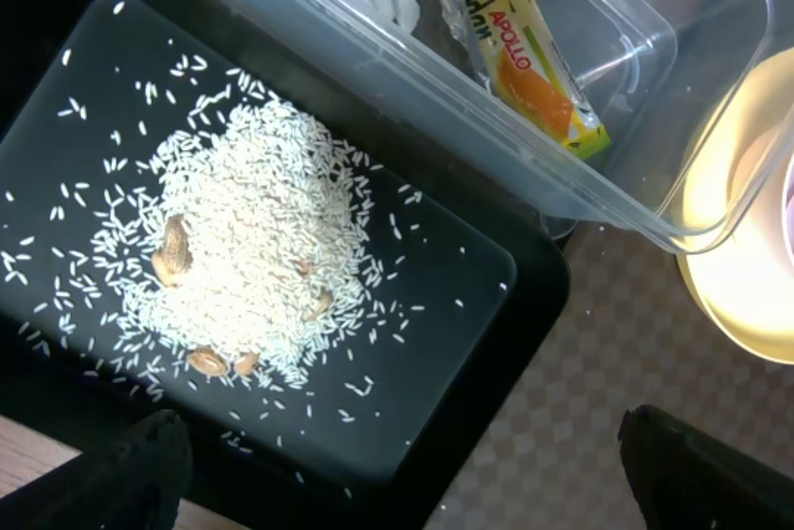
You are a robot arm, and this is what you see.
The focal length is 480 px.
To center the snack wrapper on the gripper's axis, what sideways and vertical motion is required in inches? right 2.3, up 2.5
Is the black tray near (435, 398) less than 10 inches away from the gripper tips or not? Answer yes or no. Yes
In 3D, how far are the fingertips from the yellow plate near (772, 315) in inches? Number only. 12.2
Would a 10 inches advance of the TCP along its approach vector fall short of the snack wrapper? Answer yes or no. No
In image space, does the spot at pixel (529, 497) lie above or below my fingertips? Below
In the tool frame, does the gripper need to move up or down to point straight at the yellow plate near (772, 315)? down
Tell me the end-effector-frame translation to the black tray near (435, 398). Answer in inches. right 0.8, down 4.4, forward 5.4
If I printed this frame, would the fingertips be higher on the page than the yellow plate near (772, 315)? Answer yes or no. No
